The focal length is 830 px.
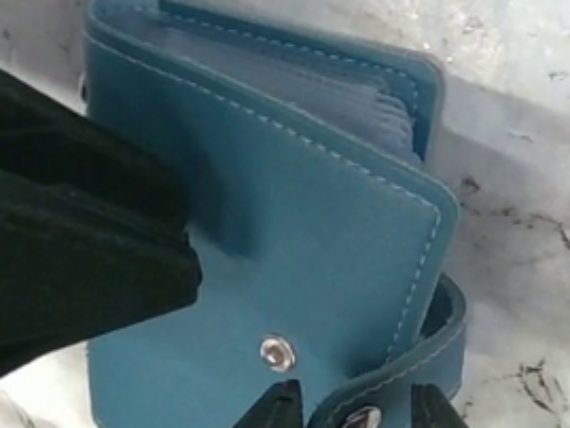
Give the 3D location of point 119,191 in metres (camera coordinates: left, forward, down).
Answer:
(0.030, 0.158, -0.004)

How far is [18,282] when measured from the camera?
13.0 cm

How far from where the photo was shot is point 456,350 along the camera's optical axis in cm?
15.4

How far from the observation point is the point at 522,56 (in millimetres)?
142

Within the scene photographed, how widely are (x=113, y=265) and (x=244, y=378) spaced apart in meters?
0.049

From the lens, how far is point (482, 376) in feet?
0.572

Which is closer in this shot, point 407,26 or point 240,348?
point 407,26

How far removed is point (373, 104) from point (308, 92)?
0.012 meters

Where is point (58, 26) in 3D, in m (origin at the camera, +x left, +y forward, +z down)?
(0.047, 0.187, -0.039)

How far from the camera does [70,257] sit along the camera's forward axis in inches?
5.18

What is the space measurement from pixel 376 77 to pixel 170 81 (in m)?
0.037

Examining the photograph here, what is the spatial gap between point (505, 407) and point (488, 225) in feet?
0.145

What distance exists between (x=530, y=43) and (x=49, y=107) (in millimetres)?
82

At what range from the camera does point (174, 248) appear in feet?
0.474

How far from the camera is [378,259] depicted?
14.3 cm

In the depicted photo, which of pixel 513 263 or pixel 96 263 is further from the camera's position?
pixel 513 263

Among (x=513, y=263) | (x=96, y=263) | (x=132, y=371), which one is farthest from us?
(x=132, y=371)

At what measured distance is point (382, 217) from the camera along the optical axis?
139 millimetres

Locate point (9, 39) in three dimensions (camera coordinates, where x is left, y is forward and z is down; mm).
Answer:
(60, 195, -38)

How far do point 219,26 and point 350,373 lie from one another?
0.071 metres

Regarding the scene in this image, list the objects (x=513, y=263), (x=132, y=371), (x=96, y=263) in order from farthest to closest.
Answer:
(x=132, y=371)
(x=513, y=263)
(x=96, y=263)

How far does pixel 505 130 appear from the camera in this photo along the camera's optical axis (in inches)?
5.87
